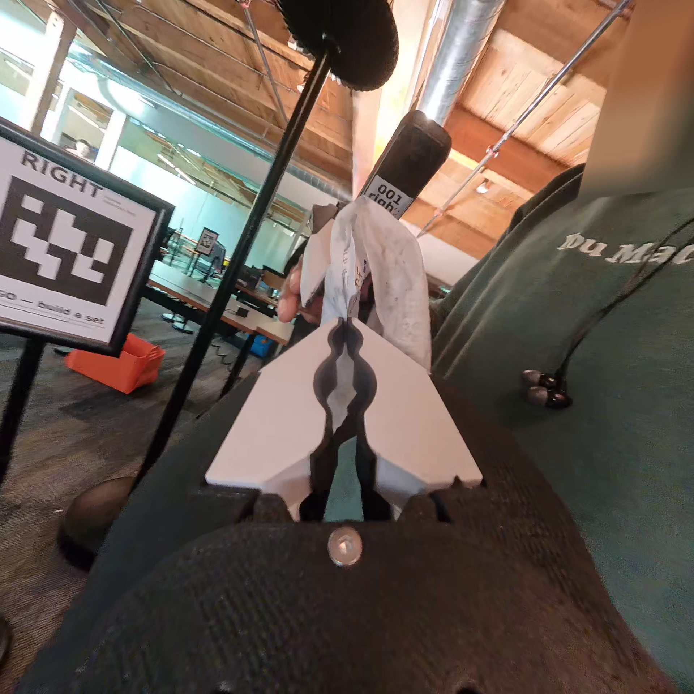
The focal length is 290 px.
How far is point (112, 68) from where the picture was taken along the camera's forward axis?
4.411 meters

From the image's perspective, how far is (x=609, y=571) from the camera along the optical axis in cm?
13.6

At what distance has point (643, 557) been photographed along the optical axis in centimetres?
13.5

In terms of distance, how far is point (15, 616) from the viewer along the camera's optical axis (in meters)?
0.796

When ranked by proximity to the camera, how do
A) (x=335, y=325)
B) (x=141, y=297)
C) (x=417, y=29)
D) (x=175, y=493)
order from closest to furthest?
1. (x=175, y=493)
2. (x=335, y=325)
3. (x=141, y=297)
4. (x=417, y=29)

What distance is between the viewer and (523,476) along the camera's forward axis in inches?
2.58

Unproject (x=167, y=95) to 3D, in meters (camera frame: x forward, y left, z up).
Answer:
(4.436, 2.740, 3.835)

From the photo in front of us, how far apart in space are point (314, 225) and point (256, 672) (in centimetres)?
21.7

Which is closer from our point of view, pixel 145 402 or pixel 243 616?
pixel 243 616

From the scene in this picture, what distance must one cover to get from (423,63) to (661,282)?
9.145 ft

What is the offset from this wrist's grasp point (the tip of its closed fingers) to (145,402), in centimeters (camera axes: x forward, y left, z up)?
(175.7, 132.0, -37.6)

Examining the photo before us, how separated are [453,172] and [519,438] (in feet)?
15.706

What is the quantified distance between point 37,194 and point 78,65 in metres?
7.278

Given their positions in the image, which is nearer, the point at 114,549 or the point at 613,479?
the point at 114,549

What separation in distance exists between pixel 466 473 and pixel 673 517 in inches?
5.48

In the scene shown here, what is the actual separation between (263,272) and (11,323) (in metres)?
3.337

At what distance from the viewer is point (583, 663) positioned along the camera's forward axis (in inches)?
1.52

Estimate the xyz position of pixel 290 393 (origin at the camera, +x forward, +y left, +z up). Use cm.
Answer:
(8.8, 1.7, -1.4)

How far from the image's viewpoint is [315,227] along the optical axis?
0.208m

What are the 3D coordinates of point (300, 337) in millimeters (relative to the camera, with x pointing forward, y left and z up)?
(542, 86, 18)

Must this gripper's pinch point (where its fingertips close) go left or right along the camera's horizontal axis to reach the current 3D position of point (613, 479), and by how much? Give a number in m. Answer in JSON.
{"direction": "right", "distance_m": 0.132}

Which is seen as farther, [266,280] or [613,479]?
[266,280]

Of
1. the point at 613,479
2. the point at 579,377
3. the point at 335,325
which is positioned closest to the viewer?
the point at 335,325

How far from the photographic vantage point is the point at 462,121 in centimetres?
297.4

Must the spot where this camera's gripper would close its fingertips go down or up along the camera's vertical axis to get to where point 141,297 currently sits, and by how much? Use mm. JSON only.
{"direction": "up", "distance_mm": 80}

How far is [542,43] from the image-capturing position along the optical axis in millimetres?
1785

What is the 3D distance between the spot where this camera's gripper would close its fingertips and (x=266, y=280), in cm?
381.3
